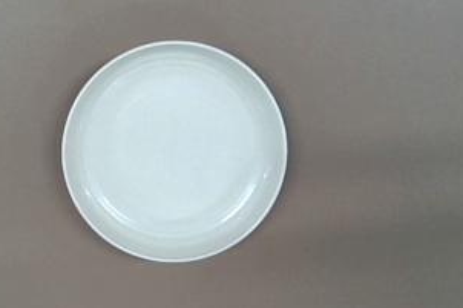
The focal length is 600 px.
Width-wise, the beige plate seen at (175,152) comes in at 199 millimetres.
Relative to the camera, the beige plate seen at (175,152) sits at a depth of 539 millimetres.
